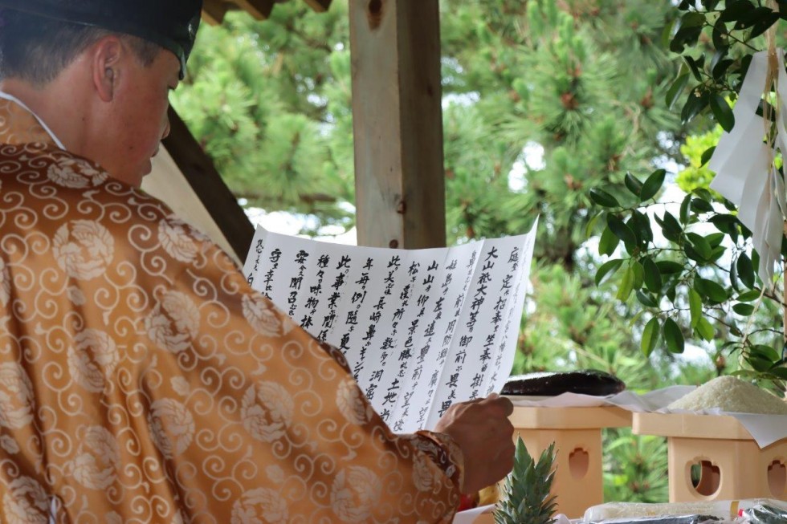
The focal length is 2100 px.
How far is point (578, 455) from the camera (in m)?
3.55
